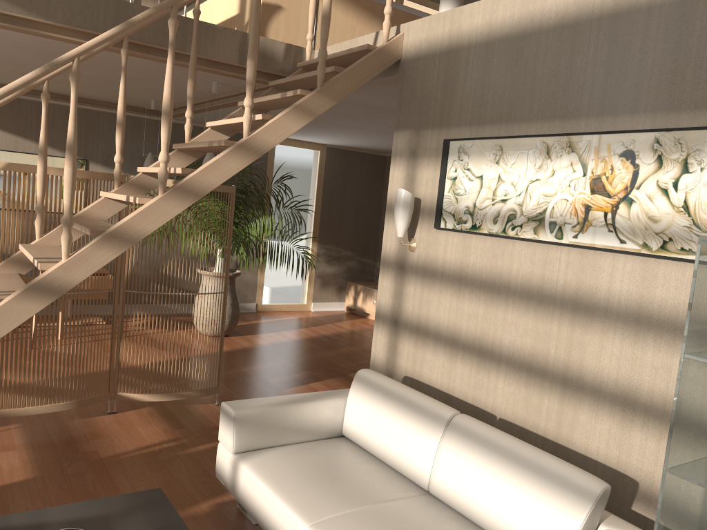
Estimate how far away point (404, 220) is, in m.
3.435
